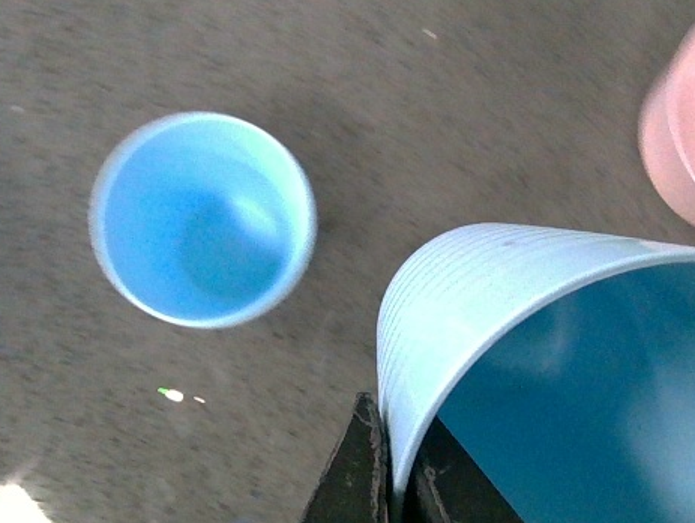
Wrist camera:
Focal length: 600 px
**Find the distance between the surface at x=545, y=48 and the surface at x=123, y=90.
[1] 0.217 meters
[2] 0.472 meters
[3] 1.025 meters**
1

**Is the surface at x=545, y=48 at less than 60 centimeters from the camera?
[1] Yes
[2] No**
1

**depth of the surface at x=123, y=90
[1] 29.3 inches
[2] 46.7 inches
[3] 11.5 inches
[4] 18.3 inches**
3

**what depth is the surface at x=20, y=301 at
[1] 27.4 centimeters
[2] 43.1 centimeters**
1

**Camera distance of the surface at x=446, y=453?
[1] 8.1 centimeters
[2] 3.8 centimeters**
1

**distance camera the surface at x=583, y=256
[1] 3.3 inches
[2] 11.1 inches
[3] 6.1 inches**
1

